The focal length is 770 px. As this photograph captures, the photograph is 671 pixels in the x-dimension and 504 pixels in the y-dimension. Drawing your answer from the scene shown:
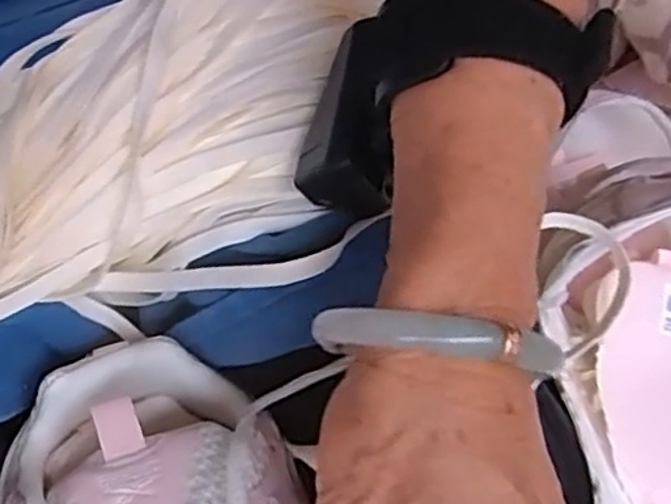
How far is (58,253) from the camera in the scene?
0.293 m

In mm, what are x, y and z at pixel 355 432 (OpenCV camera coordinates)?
(3, 46, 210)

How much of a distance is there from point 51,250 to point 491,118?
172 mm

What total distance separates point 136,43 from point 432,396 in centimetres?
19.1

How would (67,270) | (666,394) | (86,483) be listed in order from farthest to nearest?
(666,394) → (67,270) → (86,483)

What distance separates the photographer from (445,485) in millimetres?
201

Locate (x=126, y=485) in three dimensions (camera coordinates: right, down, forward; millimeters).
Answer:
(-72, 79, 262)

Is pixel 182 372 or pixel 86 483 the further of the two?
pixel 182 372

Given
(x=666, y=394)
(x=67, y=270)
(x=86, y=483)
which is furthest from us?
(x=666, y=394)

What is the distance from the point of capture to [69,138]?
296mm

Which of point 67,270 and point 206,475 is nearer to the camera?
point 206,475

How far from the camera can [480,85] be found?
0.224 meters

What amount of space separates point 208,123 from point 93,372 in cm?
10.9

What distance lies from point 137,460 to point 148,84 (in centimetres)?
14.2

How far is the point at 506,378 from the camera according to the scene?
21.3 centimetres

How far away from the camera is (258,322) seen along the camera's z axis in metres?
0.303

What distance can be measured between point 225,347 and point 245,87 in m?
0.105

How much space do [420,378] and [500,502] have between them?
0.033 m

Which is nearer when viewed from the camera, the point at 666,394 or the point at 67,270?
the point at 67,270

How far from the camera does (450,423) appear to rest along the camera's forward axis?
20.2 cm

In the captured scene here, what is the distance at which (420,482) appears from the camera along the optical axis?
0.660 ft

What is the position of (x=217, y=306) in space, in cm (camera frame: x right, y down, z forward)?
(-4.7, 2.1, 30.3)

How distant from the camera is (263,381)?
0.308 m
